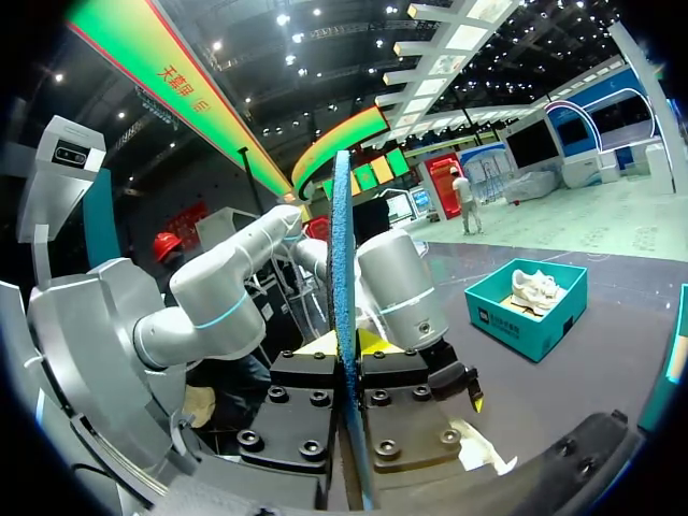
### Please compare the spot at pixel (398, 384) and the spot at pixel (541, 191) and say which is nearer to the camera.
Options: the spot at pixel (541, 191) | the spot at pixel (398, 384)
the spot at pixel (398, 384)

### Okay, how far behind the spot at pixel (444, 368) does the spot at pixel (242, 110) sit?
Options: 2.50 metres | 4.89 metres
4.89 metres

### What distance separates the spot at pixel (249, 197) from the camera?
Options: 3.98 metres | 7.27 metres
7.27 metres

### What's nearer the camera in this picture, the spot at pixel (217, 94) or the spot at pixel (273, 124)?
Options: the spot at pixel (273, 124) | the spot at pixel (217, 94)
the spot at pixel (217, 94)

### How far off is the spot at pixel (242, 110) from the spot at pixel (249, 197)?
Options: 4.53 metres | 6.71 metres | 3.06 metres
3.06 metres

